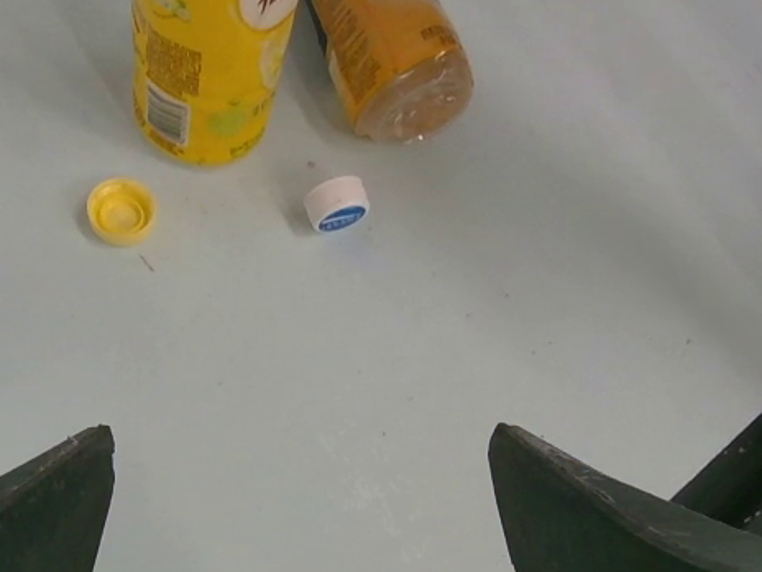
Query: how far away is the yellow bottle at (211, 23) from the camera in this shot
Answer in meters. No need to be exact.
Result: 0.24 meters.
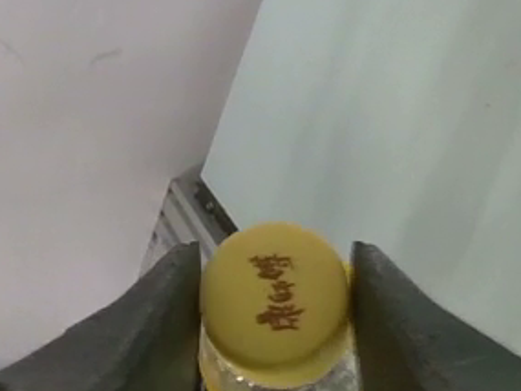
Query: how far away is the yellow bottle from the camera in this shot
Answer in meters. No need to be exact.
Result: 0.13 meters.
